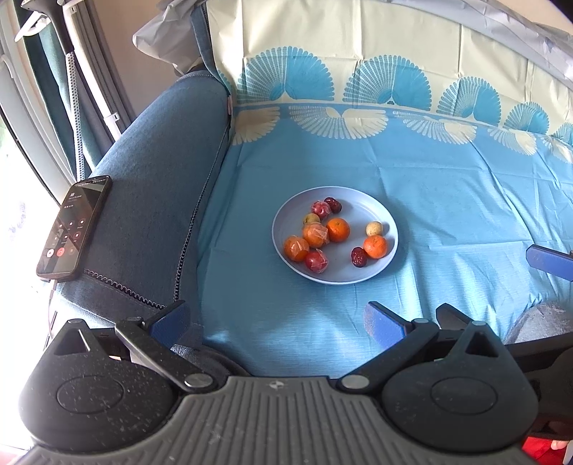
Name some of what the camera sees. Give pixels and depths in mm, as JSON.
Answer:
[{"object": "sofa", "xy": [150, 186], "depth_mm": 336}, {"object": "blue cloth", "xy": [448, 215], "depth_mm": 418}, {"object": "phone", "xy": [73, 229], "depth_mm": 246}]

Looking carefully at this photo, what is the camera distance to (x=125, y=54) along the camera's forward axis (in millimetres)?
674

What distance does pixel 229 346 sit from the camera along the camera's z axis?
1.031ft

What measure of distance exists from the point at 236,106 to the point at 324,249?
0.475 meters

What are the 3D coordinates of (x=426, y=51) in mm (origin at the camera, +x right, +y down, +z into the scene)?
(402, -513, 509)

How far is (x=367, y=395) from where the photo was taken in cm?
5.5

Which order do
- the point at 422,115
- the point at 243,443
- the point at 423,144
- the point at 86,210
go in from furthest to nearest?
the point at 422,115 > the point at 423,144 > the point at 86,210 > the point at 243,443

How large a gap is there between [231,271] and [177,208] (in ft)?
0.403

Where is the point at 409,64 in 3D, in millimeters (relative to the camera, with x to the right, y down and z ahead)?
(351, -472, 545)

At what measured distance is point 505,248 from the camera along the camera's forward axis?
1.154ft

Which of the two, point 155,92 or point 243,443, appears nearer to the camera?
point 243,443

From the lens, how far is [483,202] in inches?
16.70

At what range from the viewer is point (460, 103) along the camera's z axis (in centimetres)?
58.7

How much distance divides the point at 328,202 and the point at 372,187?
0.365ft

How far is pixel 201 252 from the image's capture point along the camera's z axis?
40.2 cm

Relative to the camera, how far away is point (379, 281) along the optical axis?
0.360 meters

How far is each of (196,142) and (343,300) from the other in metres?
0.375

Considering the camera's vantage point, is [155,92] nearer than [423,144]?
No
